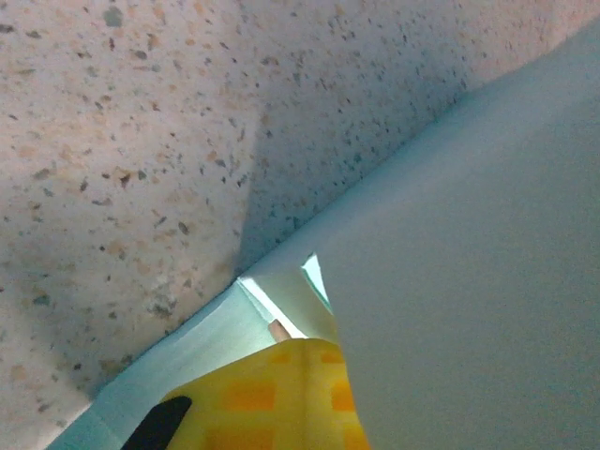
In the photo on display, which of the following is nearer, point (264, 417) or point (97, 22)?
point (264, 417)

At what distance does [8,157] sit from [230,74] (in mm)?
59

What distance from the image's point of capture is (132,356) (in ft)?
0.296

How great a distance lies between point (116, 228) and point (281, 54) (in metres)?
0.073

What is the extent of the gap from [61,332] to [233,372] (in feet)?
0.138

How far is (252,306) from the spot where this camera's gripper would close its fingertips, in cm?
2.4

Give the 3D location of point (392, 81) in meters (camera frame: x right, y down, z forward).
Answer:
(0.037, -0.058, 0.147)

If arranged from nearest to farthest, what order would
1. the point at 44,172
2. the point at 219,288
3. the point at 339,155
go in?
the point at 44,172
the point at 219,288
the point at 339,155

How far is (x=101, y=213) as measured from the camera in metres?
0.087

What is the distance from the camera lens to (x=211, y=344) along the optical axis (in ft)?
0.331

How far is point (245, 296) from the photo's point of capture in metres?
0.107

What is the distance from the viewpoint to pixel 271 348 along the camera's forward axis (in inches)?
3.28

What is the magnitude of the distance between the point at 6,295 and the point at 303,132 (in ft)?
0.294

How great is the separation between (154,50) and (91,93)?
2.0 centimetres

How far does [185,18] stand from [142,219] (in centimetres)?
5.6

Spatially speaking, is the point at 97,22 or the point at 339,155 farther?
the point at 339,155

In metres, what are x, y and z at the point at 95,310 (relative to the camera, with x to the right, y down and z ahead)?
(-0.048, 0.020, 0.086)

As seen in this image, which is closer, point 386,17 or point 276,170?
point 276,170

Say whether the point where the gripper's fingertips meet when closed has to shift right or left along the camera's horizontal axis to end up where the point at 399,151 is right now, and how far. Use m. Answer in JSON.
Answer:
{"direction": "right", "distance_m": 0.038}

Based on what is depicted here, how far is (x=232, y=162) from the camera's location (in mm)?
106

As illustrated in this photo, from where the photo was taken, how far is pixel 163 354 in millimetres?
93

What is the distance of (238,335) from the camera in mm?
106

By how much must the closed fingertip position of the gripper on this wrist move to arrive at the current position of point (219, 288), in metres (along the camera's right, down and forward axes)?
(-0.024, -0.016, 0.011)

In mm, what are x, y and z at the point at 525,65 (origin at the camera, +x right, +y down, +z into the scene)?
(132, -93, 211)

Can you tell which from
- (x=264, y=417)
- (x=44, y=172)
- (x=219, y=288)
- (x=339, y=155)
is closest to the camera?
(x=264, y=417)

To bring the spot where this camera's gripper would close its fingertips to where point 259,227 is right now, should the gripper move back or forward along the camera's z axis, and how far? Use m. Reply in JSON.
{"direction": "forward", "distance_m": 0.018}

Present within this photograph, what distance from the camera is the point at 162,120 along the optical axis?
9.5cm
